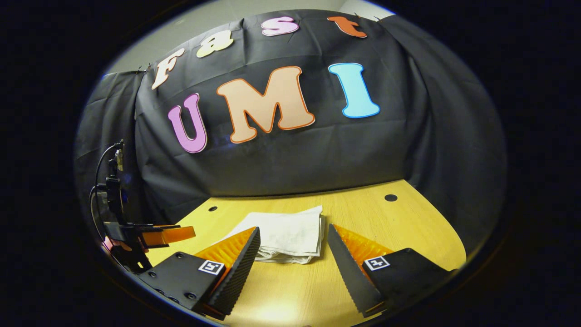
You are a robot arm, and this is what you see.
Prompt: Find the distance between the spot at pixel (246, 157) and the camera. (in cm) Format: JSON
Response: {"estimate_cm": 60.9}

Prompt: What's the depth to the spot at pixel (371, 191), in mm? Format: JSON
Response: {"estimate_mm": 559}

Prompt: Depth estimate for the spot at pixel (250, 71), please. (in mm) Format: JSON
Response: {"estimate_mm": 465}

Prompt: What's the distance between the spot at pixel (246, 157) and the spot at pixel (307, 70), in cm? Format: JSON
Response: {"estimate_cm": 49.7}

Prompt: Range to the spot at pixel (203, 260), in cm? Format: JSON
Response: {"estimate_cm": 6.5}

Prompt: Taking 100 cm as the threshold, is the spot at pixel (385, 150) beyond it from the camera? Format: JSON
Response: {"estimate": false}

